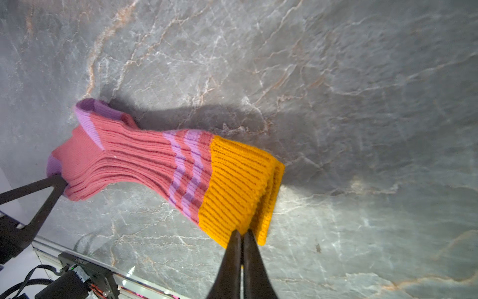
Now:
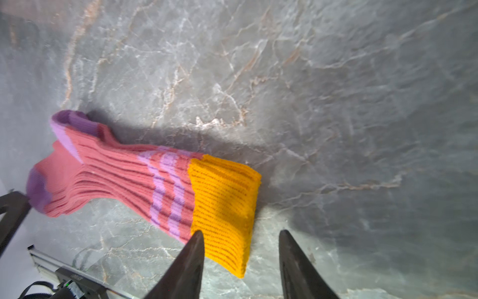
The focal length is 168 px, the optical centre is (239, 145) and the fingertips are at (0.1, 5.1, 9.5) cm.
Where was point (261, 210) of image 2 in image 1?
[276, 206]
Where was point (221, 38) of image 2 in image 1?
[253, 58]
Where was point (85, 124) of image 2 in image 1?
[110, 112]
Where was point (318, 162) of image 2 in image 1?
[331, 169]
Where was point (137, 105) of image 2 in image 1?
[163, 106]
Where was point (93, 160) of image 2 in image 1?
[116, 145]
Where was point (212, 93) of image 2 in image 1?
[240, 104]
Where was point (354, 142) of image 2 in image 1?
[362, 156]
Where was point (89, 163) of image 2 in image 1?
[111, 149]
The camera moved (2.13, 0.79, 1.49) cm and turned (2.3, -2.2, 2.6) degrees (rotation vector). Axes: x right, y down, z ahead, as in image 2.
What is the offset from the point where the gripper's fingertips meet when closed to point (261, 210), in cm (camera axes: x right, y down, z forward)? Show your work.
Same point in image 1: (276, 206)
Lens distortion: small
Without the rotation = (276, 206) rotated by (-2.3, 2.2, -2.6) degrees = (286, 212)
Parallax in x = 286 - 261 = 25 px
Pixels from centre = 286 - 239 = 47 px
Depth = (focal length * move right - pixels from centre * move ahead) / parallax = (168 * 2.13 - 47 * 1.49) / 25 = (357.84 - 70.03) / 25 = 287.81 / 25 = 11.5 cm
Right of the camera: about 1.4 cm
Down from the camera: about 4.2 cm
From the fingertips = (right, down, depth) - fingertips = (1.4, 4.2, 11.5) - (0.1, 5.1, 9.5) = (1.3, -0.9, 2.0) cm
Would the fingertips close on that exact spot? no
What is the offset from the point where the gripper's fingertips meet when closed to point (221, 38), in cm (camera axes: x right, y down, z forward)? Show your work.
Same point in image 1: (253, 58)
Lens distortion: small
Without the rotation = (253, 58) rotated by (-2.3, 2.2, -2.6) degrees = (255, 65)
Parallax in x = 255 - 221 = 34 px
Pixels from centre = 255 - 239 = 16 px
Depth = (focal length * move right - pixels from centre * move ahead) / parallax = (168 * 2.13 - 16 * 1.49) / 34 = (357.84 - 23.84) / 34 = 334 / 34 = 9.8 cm
Right of the camera: about -1.1 cm
Down from the camera: about -5.8 cm
From the fingertips = (right, down, depth) - fingertips = (-1.1, -5.8, 9.8) - (0.1, 5.1, 9.5) = (-1.2, -10.9, 0.3) cm
Would the fingertips close on that exact spot? no
